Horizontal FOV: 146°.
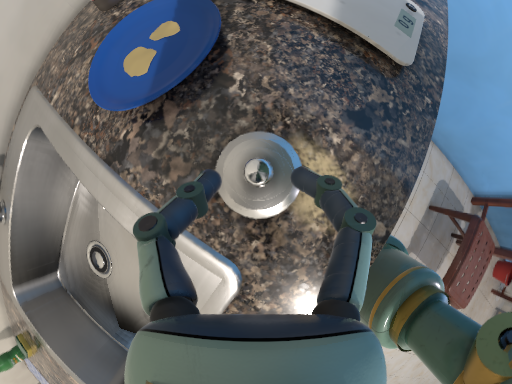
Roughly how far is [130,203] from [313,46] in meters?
0.23

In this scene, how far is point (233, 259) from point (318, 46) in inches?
8.35

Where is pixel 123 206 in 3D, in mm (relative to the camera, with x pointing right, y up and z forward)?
(-123, -13, 159)

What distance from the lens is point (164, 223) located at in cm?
6.2

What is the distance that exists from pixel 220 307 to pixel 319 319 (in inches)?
5.96

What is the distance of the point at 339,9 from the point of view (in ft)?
0.44

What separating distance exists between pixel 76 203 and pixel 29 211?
0.13m

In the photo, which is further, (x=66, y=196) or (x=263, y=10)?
(x=66, y=196)

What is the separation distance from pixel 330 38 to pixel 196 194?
20.1 centimetres

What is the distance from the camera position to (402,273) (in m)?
0.26

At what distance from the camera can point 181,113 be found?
15.9 centimetres

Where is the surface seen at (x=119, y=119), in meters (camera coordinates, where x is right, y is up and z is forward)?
(-0.138, 0.073, 0.162)

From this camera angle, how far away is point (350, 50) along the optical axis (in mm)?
153

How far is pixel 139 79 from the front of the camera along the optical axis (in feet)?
0.51

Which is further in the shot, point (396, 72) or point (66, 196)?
point (66, 196)

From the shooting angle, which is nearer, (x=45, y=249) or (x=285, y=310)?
(x=285, y=310)

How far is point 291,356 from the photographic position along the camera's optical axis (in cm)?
2.3

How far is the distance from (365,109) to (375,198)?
3.15 inches

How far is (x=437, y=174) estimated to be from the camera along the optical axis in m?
1.02

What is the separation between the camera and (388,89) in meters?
0.15

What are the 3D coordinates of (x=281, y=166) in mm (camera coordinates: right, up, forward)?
(19, 19, 148)
